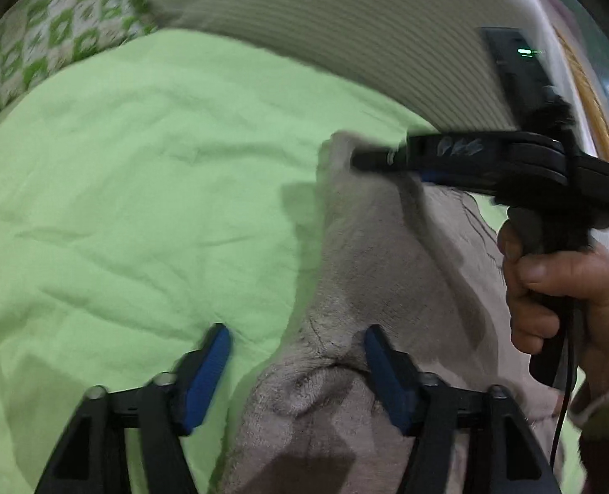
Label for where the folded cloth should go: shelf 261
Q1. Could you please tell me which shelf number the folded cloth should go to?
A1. Shelf 261.

Q2. How much farther away does the spot at (385, 274) sit than the point at (130, 397) in cm?
A2. 9

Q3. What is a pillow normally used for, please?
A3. Resting the head on.

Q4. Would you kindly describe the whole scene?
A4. A soft, greyish-brown cloth item lies on a plain sheet spread over a flat surface, with a patterned fabric item in the upper left corner. On the right, a hand holds a black device with a small lit display, and its end is at the cloth. Two dark gripper fingers with blue pads are visible along the bottom edge.

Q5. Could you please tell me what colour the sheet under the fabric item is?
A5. The sheet is light green.

Q6. Would you say the green bedsheet at (136, 170) or the point at (469, 342) is farther from the camera?
A6. point at (469, 342)

